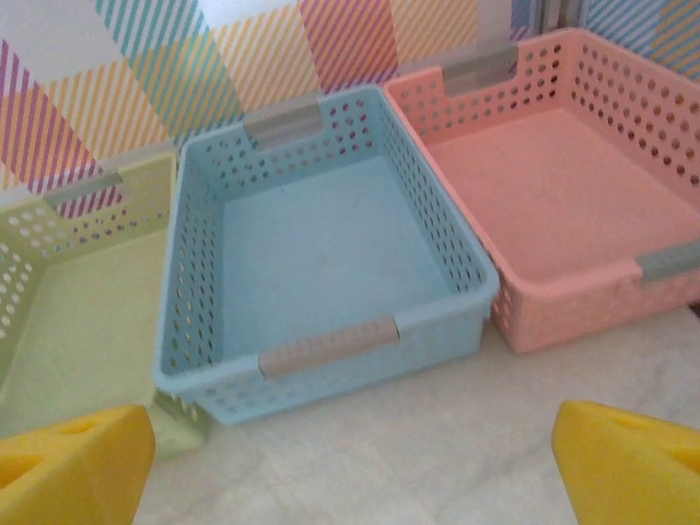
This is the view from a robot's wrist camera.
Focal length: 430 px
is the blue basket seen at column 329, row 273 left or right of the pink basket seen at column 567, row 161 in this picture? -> left
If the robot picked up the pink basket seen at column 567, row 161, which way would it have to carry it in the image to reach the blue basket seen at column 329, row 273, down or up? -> down
